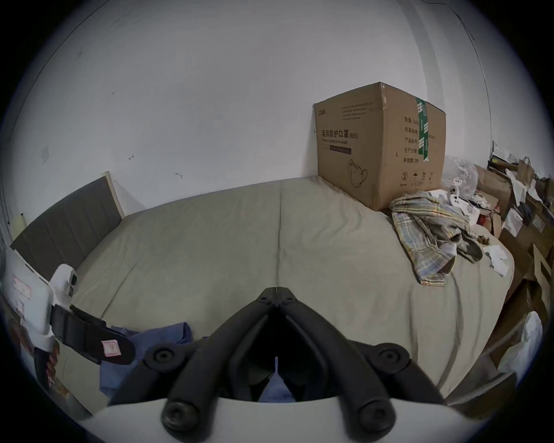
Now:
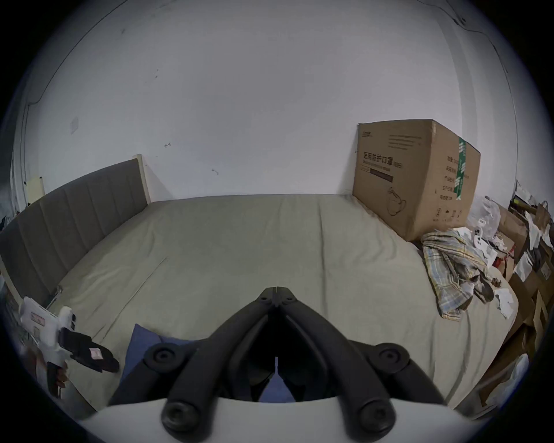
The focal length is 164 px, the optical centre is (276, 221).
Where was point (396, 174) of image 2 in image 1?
[353, 145]
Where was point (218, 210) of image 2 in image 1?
[184, 212]
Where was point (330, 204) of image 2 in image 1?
[293, 187]
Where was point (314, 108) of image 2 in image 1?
[265, 96]
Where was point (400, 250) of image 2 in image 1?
[366, 220]
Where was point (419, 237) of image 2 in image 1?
[388, 204]
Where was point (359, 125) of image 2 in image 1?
[314, 106]
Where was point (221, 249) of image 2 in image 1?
[184, 246]
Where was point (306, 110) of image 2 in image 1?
[257, 99]
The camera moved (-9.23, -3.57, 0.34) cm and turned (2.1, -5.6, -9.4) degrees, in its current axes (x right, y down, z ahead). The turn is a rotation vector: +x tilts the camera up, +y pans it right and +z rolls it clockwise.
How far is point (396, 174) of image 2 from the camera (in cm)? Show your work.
Same point in image 1: (353, 145)
Lens distortion: too large to triangulate
Estimated depth: about 59.9 cm
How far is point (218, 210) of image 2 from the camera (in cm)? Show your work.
Same point in image 1: (184, 212)
Lens distortion: too large to triangulate
Estimated depth: about 80.2 cm
